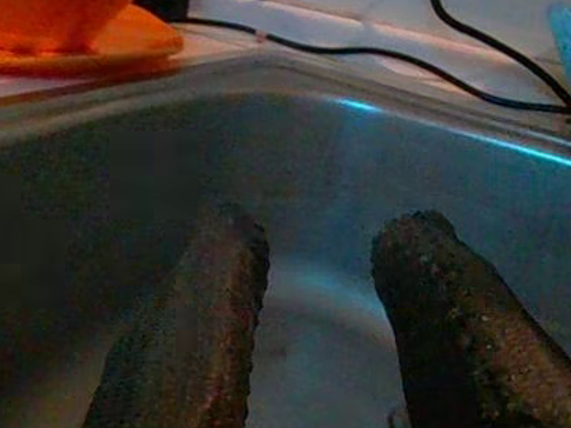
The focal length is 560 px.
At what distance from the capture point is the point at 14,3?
1.071ft

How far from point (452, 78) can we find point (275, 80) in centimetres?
14.5

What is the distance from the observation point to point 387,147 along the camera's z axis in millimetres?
398

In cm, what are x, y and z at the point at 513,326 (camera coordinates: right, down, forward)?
(2.8, 1.4, 6.8)

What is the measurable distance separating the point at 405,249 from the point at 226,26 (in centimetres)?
47.8

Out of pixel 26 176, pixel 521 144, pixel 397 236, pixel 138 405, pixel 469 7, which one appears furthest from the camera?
pixel 469 7

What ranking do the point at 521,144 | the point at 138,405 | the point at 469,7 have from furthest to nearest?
the point at 469,7 → the point at 521,144 → the point at 138,405

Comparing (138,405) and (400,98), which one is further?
(400,98)

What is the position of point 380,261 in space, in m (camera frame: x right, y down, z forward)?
(0.017, 0.009, 0.102)

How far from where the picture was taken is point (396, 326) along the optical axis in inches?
3.74

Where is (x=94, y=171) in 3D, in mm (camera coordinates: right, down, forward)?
(-108, -24, 311)

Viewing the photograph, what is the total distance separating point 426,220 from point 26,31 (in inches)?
13.46

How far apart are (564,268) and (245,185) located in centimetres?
22.5

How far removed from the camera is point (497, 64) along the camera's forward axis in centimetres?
42.4

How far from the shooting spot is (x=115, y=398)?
0.204 feet

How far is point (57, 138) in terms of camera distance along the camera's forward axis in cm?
28.7

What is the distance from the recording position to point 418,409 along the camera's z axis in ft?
0.267

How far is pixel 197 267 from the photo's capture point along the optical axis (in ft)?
0.255

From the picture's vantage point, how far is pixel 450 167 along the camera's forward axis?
0.383 metres

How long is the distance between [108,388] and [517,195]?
0.350 metres

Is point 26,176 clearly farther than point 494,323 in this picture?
Yes

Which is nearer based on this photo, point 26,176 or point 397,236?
point 397,236

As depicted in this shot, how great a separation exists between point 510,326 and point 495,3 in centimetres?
41.4
